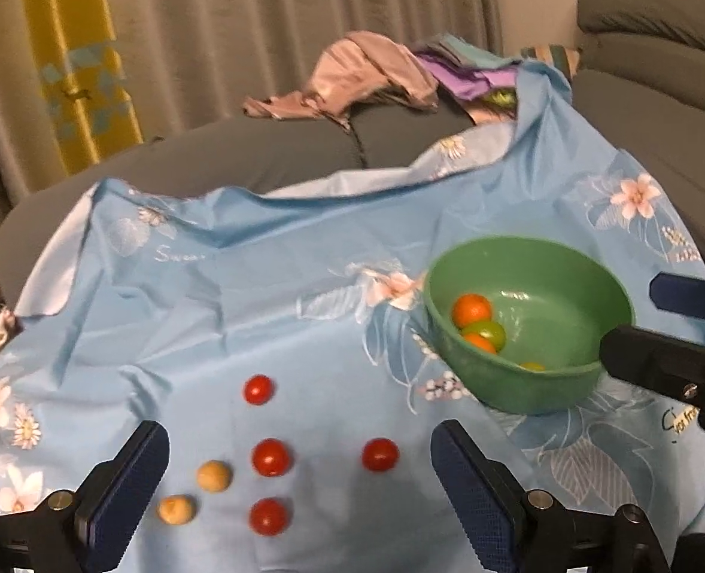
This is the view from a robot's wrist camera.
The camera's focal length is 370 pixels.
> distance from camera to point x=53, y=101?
26.4 inches
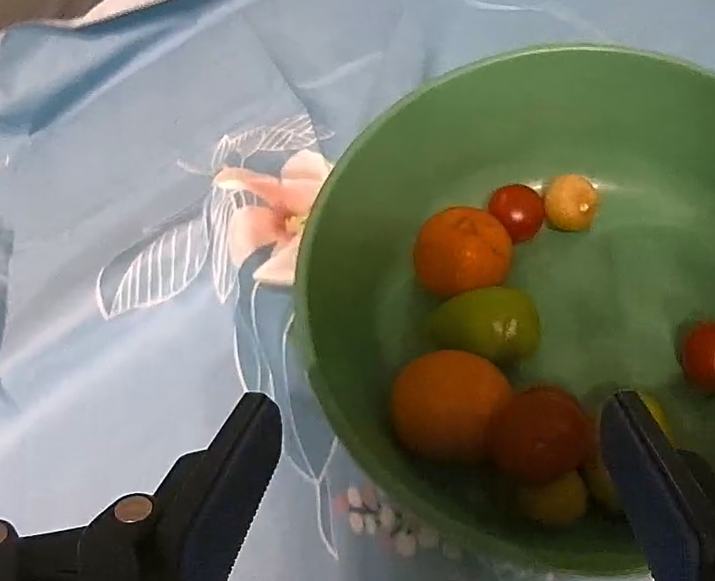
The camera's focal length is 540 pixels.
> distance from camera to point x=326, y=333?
7.0 inches
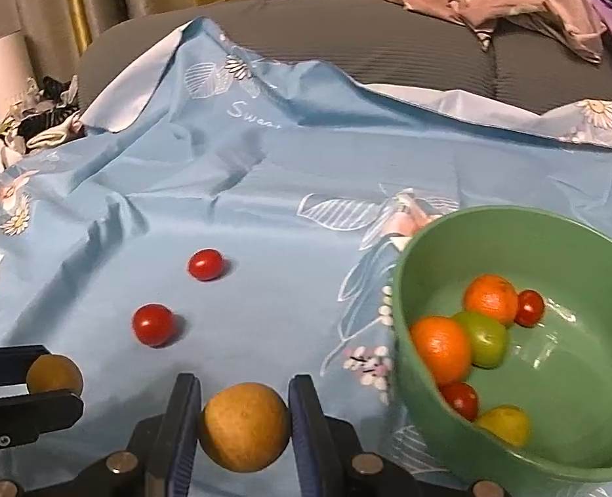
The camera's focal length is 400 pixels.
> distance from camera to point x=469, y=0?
20.0 inches
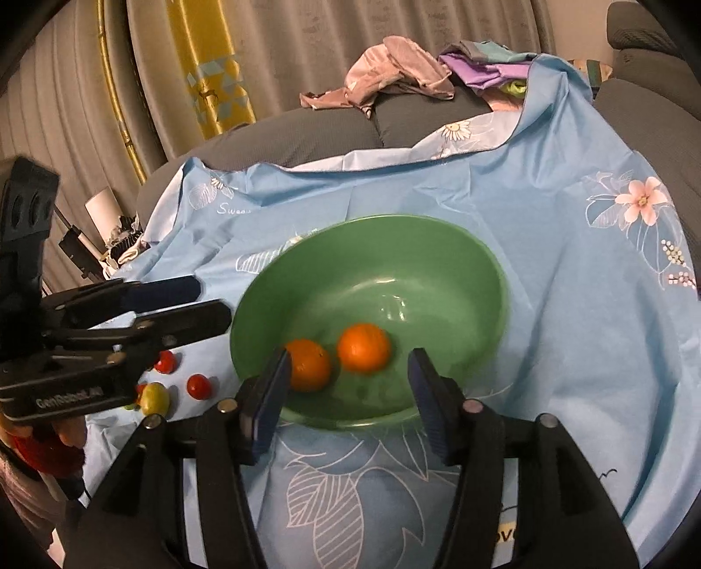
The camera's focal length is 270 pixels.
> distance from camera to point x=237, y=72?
29.0 inches
